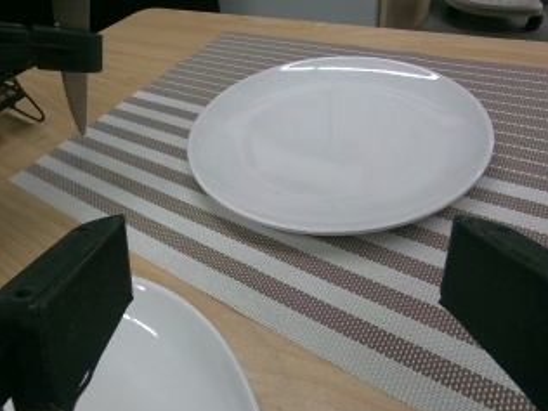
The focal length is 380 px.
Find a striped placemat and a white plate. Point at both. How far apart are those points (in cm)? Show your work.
Striped placemat: pixel (340, 292), depth ≈ 19.0 cm
White plate: pixel (340, 144), depth ≈ 26.7 cm
Gap across the image ≈ 8.9 cm
Depth gap = 26.7 − 19.0 = 7.7 cm
Straight-line distance = √(gap across the image² + depth gap²) = √(8.9² + 7.7²) = 11.8 cm
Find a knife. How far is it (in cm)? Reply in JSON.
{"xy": [75, 18], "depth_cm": 23.6}
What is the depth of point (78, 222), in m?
0.26
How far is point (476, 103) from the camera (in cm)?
25.3
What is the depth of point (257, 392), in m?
0.16
